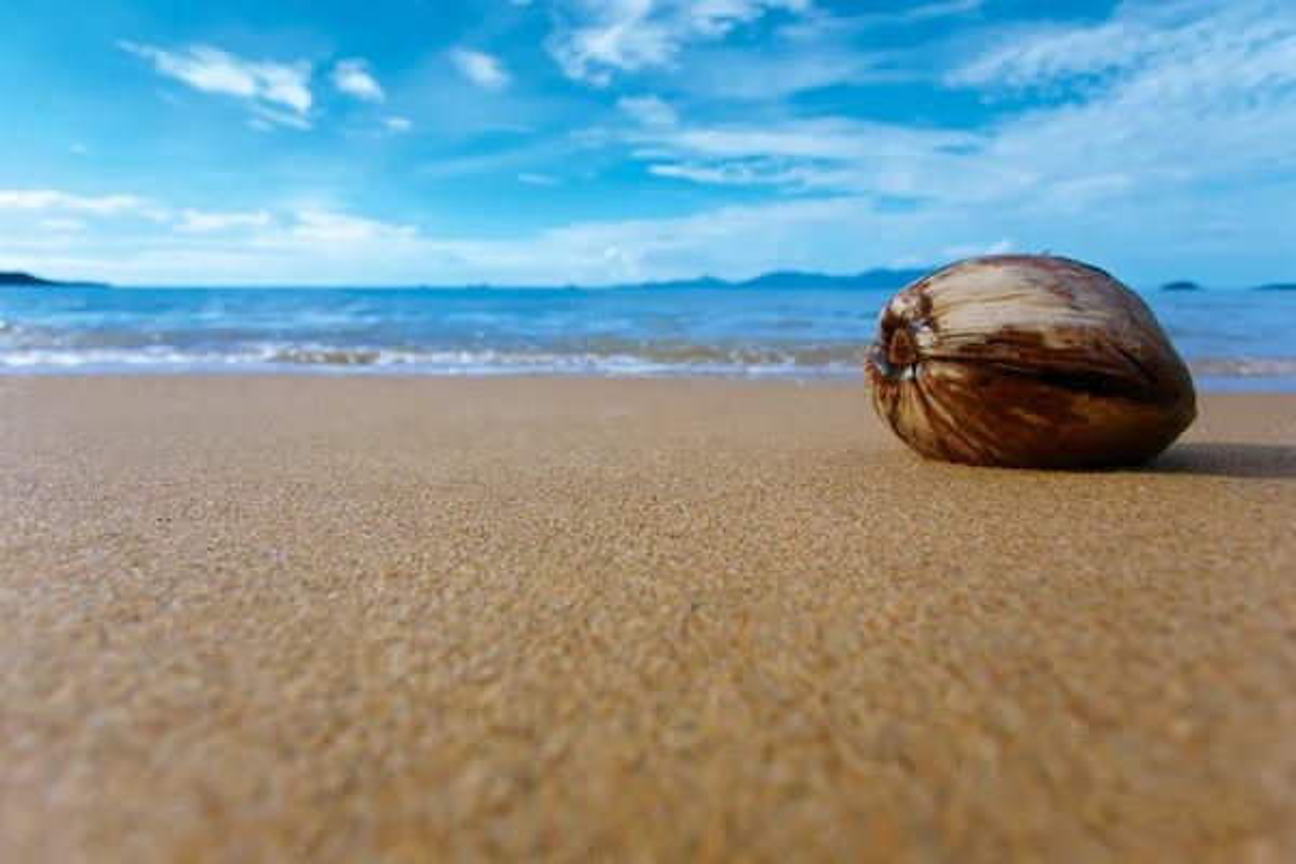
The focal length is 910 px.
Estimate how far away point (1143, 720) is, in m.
0.551
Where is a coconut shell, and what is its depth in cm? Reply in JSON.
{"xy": [1029, 368], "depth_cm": 61.1}
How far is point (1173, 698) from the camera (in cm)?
55.3
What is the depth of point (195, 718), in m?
0.554
